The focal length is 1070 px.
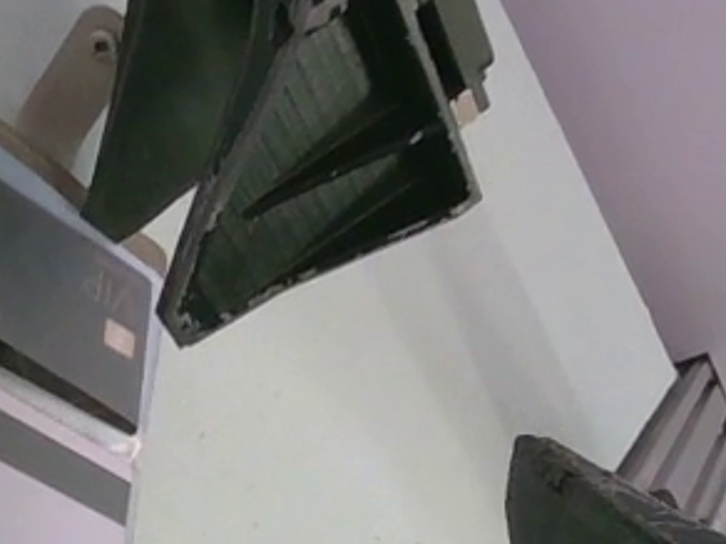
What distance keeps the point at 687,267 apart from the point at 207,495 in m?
0.554

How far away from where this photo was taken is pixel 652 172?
30.87 inches

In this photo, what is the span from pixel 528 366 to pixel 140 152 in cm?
29.8

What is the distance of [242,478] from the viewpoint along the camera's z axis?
33.2 cm

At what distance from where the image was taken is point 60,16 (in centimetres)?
34.6

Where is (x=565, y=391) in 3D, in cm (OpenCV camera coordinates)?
(10.2, 6.3, 56.9)

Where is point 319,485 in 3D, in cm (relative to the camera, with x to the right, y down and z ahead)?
(-1.6, 7.3, 36.3)

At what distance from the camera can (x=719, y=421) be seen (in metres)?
0.765

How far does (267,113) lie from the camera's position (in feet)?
0.777

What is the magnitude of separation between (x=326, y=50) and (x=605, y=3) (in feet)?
1.874

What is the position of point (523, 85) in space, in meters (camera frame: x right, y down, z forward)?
(0.098, -0.117, 0.702)

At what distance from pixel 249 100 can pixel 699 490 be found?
52.3cm

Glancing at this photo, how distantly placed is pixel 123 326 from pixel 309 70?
97 millimetres

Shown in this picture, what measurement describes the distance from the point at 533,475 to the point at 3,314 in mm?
165

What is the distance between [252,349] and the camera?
362 millimetres

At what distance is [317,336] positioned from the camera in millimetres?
397

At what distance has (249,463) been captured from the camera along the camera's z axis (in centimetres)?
33.6

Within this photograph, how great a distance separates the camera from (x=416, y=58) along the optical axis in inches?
9.59
